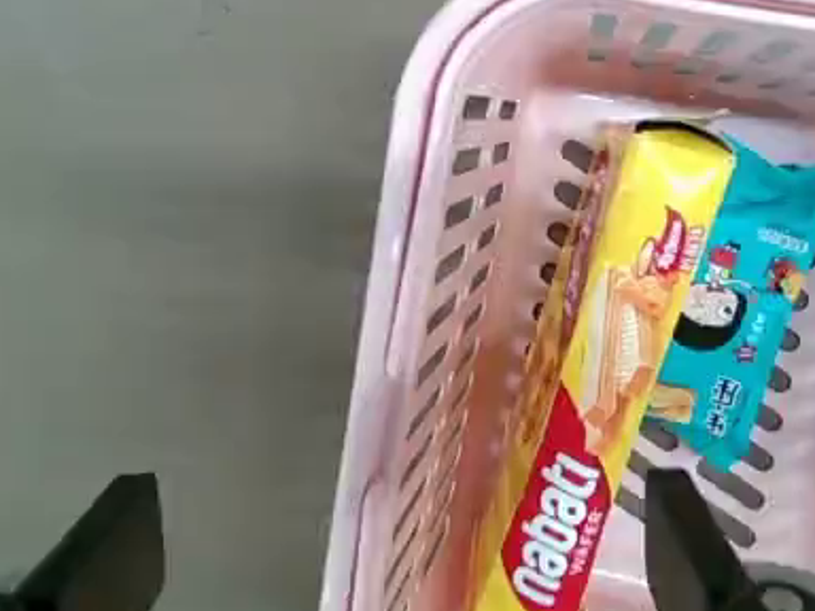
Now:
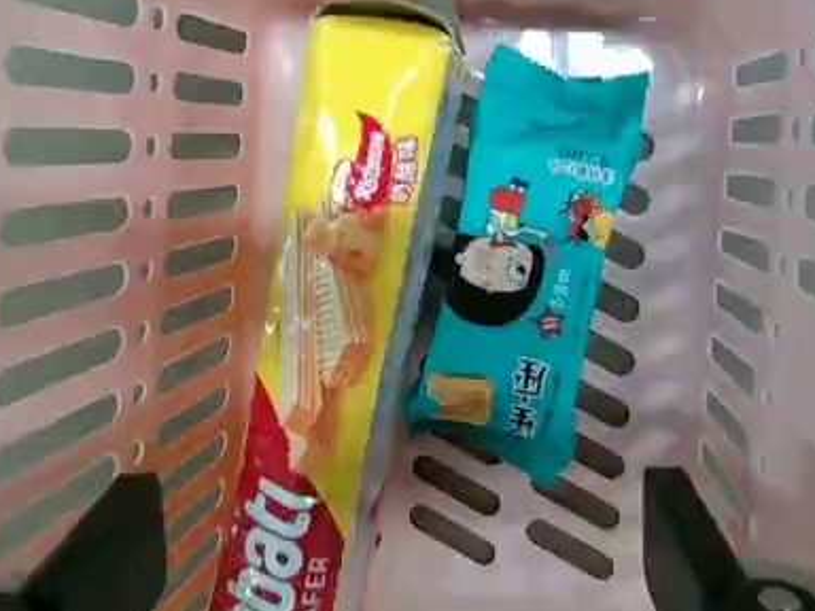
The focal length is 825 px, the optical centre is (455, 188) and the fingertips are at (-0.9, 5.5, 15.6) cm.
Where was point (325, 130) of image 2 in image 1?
[638, 214]
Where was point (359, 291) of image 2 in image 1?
[651, 331]
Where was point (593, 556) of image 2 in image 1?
[739, 529]
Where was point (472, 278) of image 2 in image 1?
[689, 313]
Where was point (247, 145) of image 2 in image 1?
[507, 189]
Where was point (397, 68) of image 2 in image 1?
[695, 176]
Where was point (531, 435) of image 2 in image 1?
[720, 435]
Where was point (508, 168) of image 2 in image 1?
[725, 233]
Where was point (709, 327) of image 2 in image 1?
out of view
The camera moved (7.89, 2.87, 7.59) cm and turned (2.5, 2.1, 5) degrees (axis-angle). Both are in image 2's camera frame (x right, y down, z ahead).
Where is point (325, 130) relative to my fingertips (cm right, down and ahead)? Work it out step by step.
Match in image 1: (638, 214)
Lens distortion: small
Without the rotation = (638, 214) rotated by (-2.5, -2.1, -5) degrees = (610, 235)
Parallax in x = 610 - 325 = 285 px
Pixels from centre = 610 - 455 = 155 px
Depth = (focal length * move right - pixels from centre * move ahead) / parallax = (825 * 7.89 - 155 * 7.59) / 285 = (6509.25 - 1176.45) / 285 = 5332.8 / 285 = 18.7 cm
Right of the camera = (x - centre x) * depth / focal length = (325 - 455) * 18.7 / 825 = -2.9 cm
Down from the camera = (y - centre y) * depth / focal length = (130 - 188) * 18.7 / 825 = -1.3 cm
Offset = (right, down, depth) - fingertips = (-2.9, -1.3, 18.7) - (-0.9, 5.5, 15.6) = (-2.0, -6.8, 3.1) cm
If I closed now, would that point be between the fingertips? no
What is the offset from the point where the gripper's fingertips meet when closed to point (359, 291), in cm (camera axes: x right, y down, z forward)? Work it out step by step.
Match in image 1: (651, 331)
Lens distortion: small
Without the rotation = (651, 331) rotated by (-2.5, -2.1, -5) degrees = (634, 351)
Parallax in x = 634 - 359 = 275 px
Pixels from centre = 634 - 455 = 179 px
Depth = (focal length * move right - pixels from centre * move ahead) / parallax = (825 * 7.89 - 179 * 7.59) / 275 = (6509.25 - 1358.61) / 275 = 5150.64 / 275 = 18.7 cm
Right of the camera = (x - centre x) * depth / focal length = (359 - 455) * 18.7 / 825 = -2.2 cm
Down from the camera = (y - centre y) * depth / focal length = (291 - 188) * 18.7 / 825 = 2.3 cm
Offset = (right, down, depth) - fingertips = (-2.2, 2.3, 18.7) - (-0.9, 5.5, 15.6) = (-1.3, -3.2, 3.1) cm
If I closed now, would that point be between the fingertips? no
